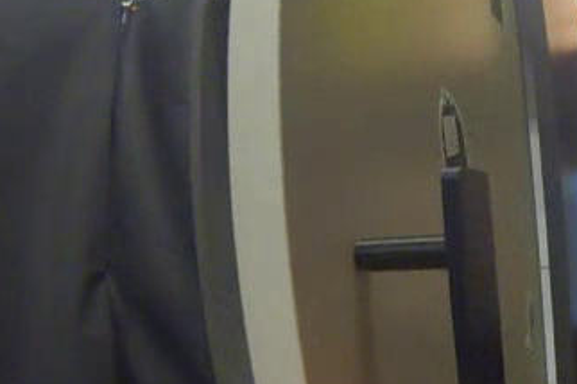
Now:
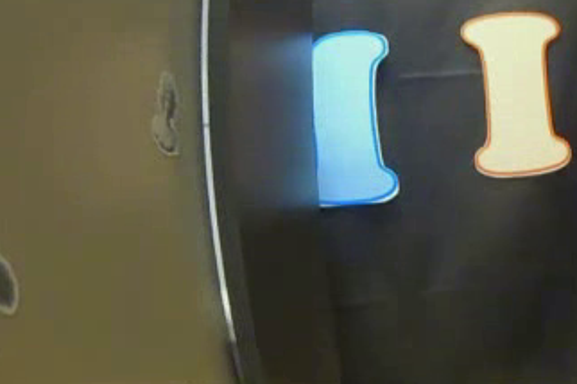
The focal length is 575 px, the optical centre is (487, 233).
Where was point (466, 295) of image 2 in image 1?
out of view
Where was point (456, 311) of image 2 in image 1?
out of view
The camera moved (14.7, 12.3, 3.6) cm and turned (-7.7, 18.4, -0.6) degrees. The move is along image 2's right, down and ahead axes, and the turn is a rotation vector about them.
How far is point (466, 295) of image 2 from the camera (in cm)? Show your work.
Match in image 1: out of view, so can't triangulate
Depth by eye ~ 104.8 cm
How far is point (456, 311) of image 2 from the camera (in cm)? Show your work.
Match in image 1: out of view, so can't triangulate
Depth by eye ~ 104.8 cm
